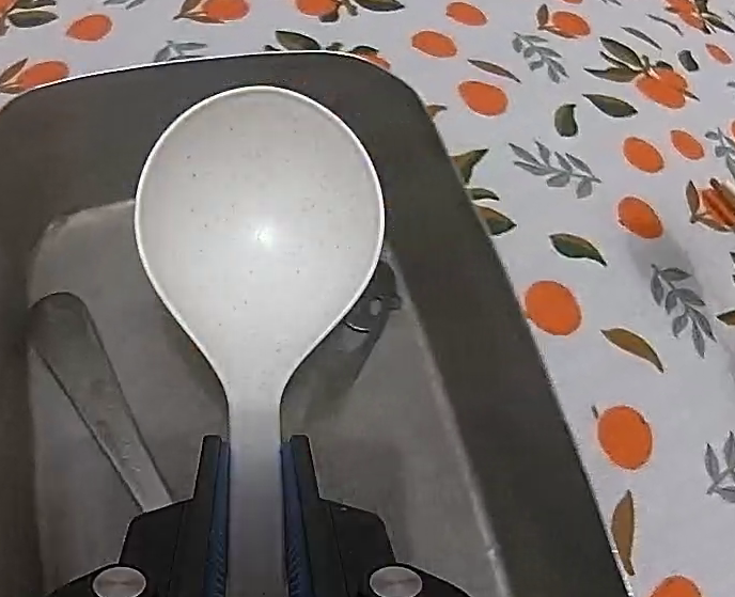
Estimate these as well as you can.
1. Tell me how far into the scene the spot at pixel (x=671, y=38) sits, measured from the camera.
34.0 centimeters
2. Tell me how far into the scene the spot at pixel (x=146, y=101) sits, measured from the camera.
17.7 centimeters
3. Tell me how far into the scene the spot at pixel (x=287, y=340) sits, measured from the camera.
14.0 centimeters
